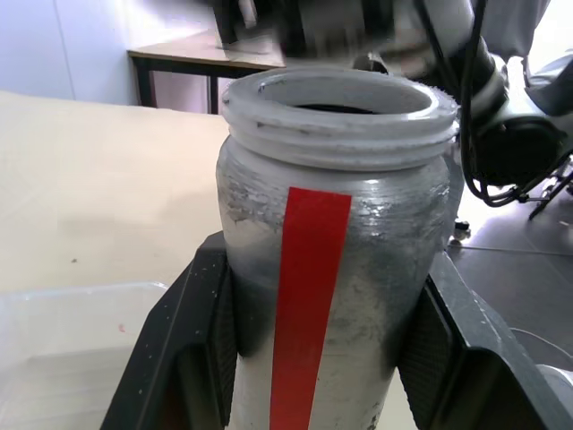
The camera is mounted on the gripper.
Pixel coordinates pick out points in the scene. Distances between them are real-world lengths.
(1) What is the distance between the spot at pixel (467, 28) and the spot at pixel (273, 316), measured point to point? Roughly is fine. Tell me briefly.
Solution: Straight line: 25 centimeters.
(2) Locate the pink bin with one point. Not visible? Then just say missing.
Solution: missing
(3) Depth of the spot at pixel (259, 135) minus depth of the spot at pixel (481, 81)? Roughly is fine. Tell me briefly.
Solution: Depth difference is -21 centimeters.
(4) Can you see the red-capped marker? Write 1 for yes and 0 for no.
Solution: 0
